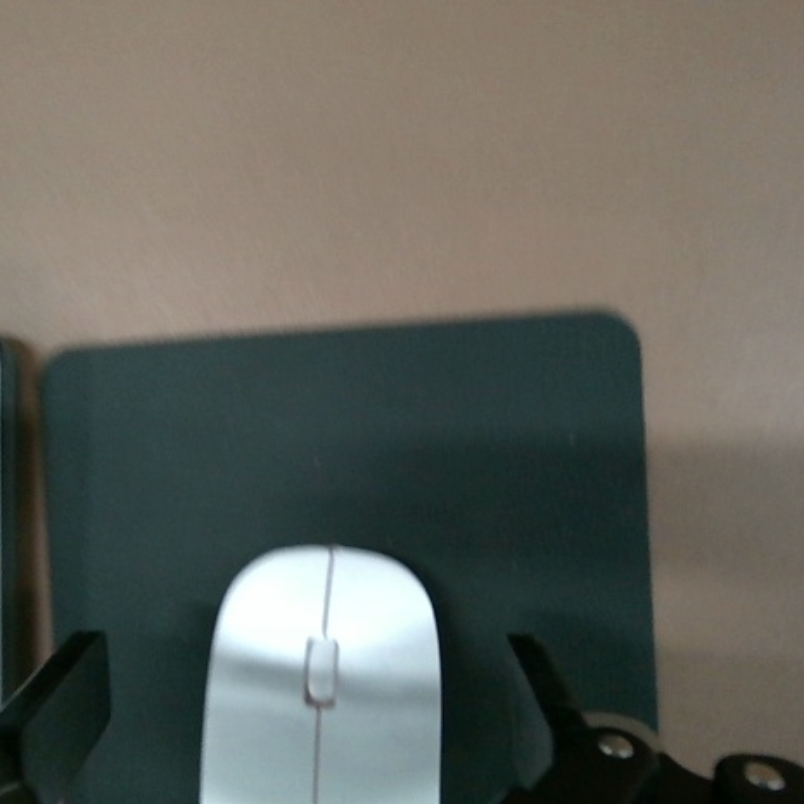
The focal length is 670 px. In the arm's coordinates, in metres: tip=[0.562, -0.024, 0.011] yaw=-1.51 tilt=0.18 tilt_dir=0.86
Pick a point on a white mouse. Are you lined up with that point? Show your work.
White mouse: at (327, 694)
Going straight down, the gripper lands at: (305, 675)
Gap right in the picture: about 0.006 m
Gap up in the picture: about -0.001 m
Picture right, in the arm's axes = (cos(yaw), sin(yaw)) = (cos(-1.51), sin(-1.51)) = (0.061, -0.998)
Picture up, in the arm's axes = (-sin(yaw), cos(yaw)) = (0.998, 0.061)
Move = gap right * picture right + gap up * picture up = 0.006 * (0.061, -0.998) + (-0.001) * (0.998, 0.061) = (-0.001, -0.006) m
New position = tip + move = (0.562, -0.024) + (-0.001, -0.006) = (0.561, -0.030) m
Length of the move = sqrt((-0.001)^2 + (-0.006)^2) = 0.006 m
Lined up (within 0.02 m)? 0.006 < 0.02, so yes
